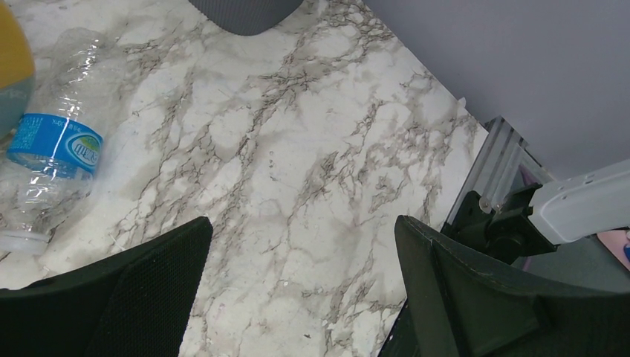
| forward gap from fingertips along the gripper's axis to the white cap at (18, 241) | 69 mm |
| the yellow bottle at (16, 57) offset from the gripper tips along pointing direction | 143 mm |
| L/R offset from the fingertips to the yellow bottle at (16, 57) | Left by 214 mm |
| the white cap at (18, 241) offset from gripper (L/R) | Left by 269 mm |
